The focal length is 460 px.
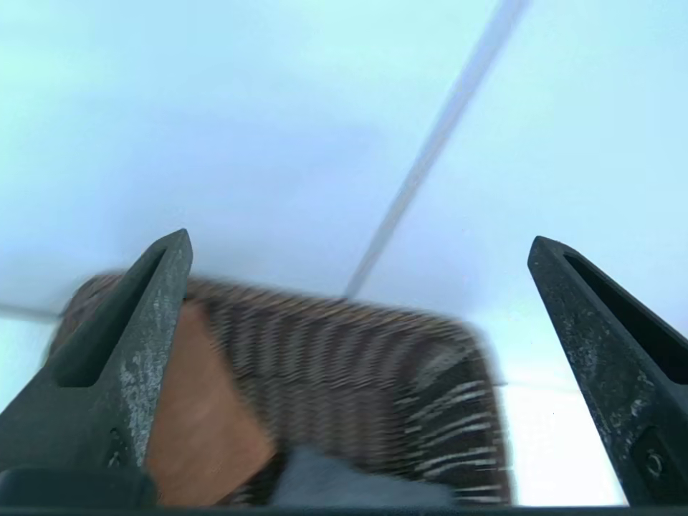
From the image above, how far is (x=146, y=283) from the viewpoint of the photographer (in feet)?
0.319

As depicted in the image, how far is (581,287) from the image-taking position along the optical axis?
9.8 cm

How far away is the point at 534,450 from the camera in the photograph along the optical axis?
44.4cm

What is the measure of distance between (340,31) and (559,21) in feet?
0.272

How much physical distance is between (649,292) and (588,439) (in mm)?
207

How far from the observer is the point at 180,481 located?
0.933ft

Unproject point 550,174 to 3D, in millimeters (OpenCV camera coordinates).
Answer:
(106, -43, 243)

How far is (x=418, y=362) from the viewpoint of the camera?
0.383 m

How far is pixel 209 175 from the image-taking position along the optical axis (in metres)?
0.244

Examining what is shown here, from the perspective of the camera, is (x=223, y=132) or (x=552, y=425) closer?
(x=223, y=132)

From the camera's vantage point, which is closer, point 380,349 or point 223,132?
point 223,132

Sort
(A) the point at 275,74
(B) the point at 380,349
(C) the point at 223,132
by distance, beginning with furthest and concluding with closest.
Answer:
(B) the point at 380,349 > (C) the point at 223,132 > (A) the point at 275,74

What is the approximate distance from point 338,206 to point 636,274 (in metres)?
0.209

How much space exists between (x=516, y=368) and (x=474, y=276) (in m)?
0.181

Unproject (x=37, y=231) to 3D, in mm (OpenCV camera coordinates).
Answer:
(-197, -17, 286)

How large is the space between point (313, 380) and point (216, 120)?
0.853 feet

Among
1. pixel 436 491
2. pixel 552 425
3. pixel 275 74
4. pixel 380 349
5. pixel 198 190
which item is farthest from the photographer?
pixel 552 425

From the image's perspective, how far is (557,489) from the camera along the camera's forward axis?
426 millimetres

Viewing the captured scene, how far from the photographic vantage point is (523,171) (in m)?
0.241

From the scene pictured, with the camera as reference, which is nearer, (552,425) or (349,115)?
(349,115)

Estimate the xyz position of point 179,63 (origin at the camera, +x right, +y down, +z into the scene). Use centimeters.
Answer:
(-7.0, -8.2, 19.2)

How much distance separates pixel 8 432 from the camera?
6.2cm

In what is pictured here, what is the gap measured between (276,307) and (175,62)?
18.3cm
